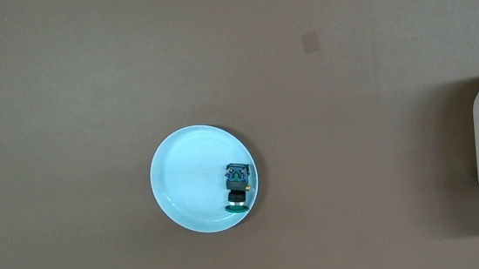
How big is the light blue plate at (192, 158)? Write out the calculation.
True span ≈ 18.4 cm
Opposite edges: (204, 125), (204, 232)
Span in pixels = 232 − 125 = 107 px
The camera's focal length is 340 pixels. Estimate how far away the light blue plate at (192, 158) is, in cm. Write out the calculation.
Distance = focal length × true span / span in pixels = 340 × 18.4 / 107 = 58.5 cm
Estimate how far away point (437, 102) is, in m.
0.520
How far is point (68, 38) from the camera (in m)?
0.558
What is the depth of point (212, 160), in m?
0.573
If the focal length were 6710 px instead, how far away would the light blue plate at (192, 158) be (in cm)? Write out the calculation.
Distance = focal length × true span / span in pixels = 6710 × 18.4 / 107 = 1153.9 cm
